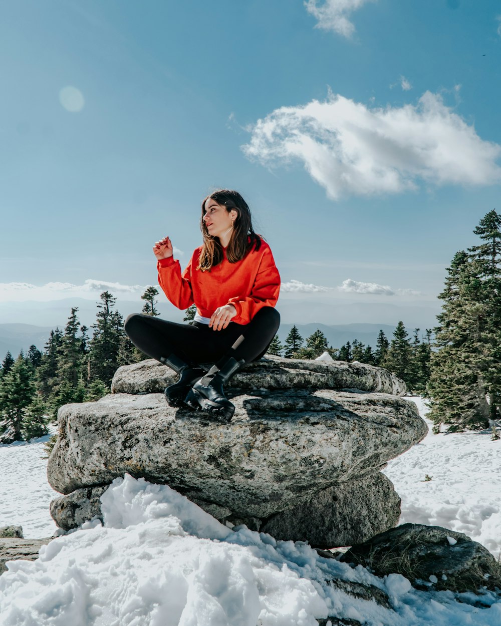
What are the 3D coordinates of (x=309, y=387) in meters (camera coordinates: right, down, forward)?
(0.82, 1.03, 5.29)

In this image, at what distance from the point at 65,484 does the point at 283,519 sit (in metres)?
2.76

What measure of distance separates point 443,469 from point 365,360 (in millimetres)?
44374

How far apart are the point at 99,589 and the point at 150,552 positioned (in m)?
0.40

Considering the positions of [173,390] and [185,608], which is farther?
[173,390]

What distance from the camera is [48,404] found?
1507 inches

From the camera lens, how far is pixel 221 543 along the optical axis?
3.24 m

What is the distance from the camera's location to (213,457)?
12.9ft

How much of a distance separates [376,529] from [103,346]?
44981mm

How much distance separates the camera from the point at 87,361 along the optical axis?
1815 inches

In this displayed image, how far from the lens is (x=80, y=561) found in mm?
2943

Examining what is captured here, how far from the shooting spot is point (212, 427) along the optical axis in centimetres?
400

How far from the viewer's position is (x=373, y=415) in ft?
14.7

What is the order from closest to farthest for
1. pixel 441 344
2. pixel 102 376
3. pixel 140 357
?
pixel 441 344 < pixel 140 357 < pixel 102 376

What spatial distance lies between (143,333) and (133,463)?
1421 mm

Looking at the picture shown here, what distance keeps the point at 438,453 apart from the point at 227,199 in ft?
51.5

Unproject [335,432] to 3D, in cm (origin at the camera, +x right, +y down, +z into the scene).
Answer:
(90, 125, 400)

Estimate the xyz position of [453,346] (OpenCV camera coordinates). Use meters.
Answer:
(13.26, 2.21, 24.91)

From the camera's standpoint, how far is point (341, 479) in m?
4.53

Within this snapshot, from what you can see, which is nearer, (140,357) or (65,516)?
(65,516)

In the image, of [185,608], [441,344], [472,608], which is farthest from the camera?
[441,344]

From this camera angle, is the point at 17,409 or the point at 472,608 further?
the point at 17,409

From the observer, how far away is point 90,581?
2729 mm
